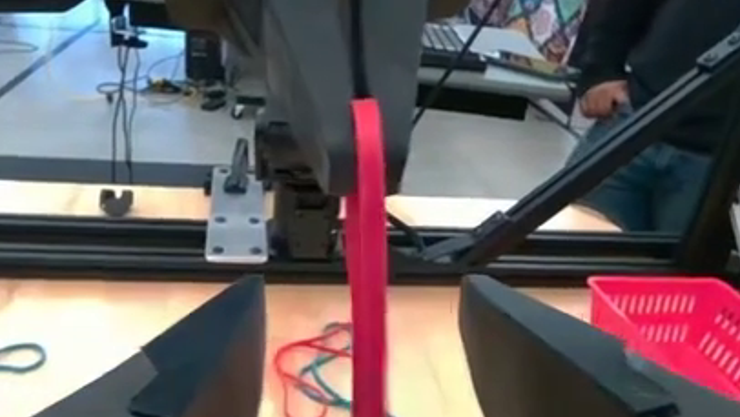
At what distance from the camera does the spot at pixel column 132, row 84 appear?
=> The camera sees the spot at pixel column 132, row 84 at a depth of 139.4 inches.
In this picture, how far from the camera is the spot at pixel column 511, row 113?
=> The spot at pixel column 511, row 113 sits 38.4 inches from the camera.
How far does the camera sit from the spot at pixel column 2, row 30?
=> Seen from the camera, the spot at pixel column 2, row 30 lies at a depth of 175.2 inches.
Which of these two is further from the camera: the spot at pixel column 268, row 392, the spot at pixel column 230, row 210?
=> Out of the spot at pixel column 268, row 392 and the spot at pixel column 230, row 210, the one further from the camera is the spot at pixel column 230, row 210.
Is the spot at pixel column 267, row 239 set back farther from the camera than the spot at pixel column 584, row 86?
=> No
Say how far the spot at pixel column 2, row 30 is from the spot at pixel column 584, row 86.
=> The segment joining the spot at pixel column 2, row 30 and the spot at pixel column 584, row 86 has a length of 195.9 inches.
